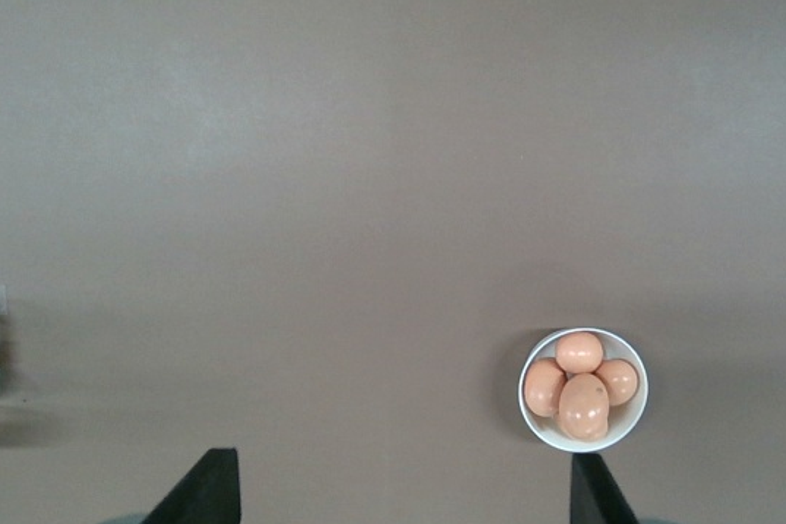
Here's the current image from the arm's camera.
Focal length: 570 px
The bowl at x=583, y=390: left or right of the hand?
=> right
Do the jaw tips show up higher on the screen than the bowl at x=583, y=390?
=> no
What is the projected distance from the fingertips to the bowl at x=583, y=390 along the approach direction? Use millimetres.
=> 322
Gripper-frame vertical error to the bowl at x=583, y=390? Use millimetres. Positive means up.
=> -93
